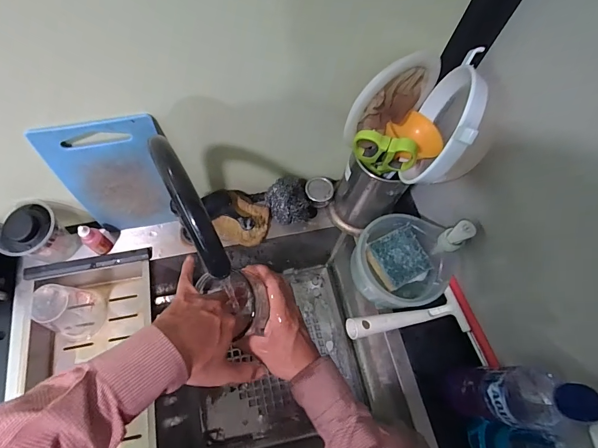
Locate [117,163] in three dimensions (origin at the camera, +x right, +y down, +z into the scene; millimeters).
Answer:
(-245, -81, 449)

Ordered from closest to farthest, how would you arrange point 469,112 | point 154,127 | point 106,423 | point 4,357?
point 106,423
point 469,112
point 154,127
point 4,357

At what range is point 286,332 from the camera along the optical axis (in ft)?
1.385

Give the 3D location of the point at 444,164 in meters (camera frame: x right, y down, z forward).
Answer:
(0.157, -0.065, 0.392)

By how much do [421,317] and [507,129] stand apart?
0.295 meters

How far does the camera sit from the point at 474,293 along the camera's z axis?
0.545m

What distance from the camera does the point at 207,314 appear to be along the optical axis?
38.0cm

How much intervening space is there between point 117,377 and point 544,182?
49.8 cm

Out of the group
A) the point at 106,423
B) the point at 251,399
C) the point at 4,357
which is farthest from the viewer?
the point at 251,399

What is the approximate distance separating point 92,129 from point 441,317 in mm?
566

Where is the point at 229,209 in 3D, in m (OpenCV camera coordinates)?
(-0.113, -0.024, 0.548)

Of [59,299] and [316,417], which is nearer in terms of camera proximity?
[316,417]

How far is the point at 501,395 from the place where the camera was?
400 millimetres

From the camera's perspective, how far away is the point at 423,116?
0.489 m

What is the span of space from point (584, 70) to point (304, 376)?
47.2 centimetres

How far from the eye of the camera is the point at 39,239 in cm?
48.0

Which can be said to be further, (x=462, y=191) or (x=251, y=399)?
(x=251, y=399)

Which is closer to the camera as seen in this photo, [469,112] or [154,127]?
[469,112]

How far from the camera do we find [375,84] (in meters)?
0.404

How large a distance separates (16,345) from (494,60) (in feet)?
2.693

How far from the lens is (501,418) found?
0.403 metres

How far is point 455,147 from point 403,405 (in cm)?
38.5

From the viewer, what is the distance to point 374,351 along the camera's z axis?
62.6 cm
